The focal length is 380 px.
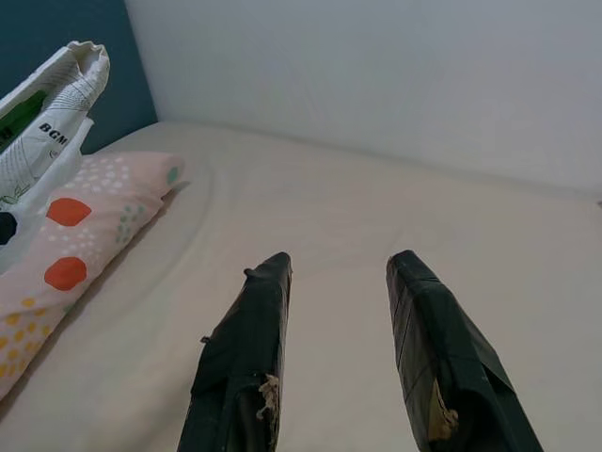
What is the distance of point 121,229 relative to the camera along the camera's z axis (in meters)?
0.646

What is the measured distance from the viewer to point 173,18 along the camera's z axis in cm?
100.1

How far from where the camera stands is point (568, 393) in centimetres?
43.9

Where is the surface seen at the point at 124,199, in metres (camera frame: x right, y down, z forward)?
(-0.305, -0.040, 0.662)

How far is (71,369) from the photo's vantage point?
0.506 meters

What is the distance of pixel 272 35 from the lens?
0.891 meters

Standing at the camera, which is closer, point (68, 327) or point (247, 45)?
point (68, 327)

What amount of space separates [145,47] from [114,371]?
94.8 cm

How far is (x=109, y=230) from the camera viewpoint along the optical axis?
621mm

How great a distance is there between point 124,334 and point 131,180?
280 mm

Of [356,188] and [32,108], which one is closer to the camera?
[32,108]

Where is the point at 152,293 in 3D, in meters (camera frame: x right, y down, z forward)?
(-0.233, 0.111, 0.603)

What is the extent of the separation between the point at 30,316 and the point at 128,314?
4.79 inches

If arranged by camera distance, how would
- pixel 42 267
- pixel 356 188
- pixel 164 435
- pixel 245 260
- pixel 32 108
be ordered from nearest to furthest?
pixel 32 108, pixel 164 435, pixel 42 267, pixel 245 260, pixel 356 188

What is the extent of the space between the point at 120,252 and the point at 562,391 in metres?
0.686

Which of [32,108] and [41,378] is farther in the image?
[41,378]

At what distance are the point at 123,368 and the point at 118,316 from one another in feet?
0.308

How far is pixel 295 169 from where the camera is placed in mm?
876

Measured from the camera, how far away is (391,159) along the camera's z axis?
89.4 centimetres

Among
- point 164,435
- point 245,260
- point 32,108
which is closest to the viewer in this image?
point 32,108

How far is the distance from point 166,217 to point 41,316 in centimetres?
30.2

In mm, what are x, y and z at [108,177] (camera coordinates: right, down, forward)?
(-337, -79, 670)

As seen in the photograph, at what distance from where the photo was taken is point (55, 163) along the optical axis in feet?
0.545
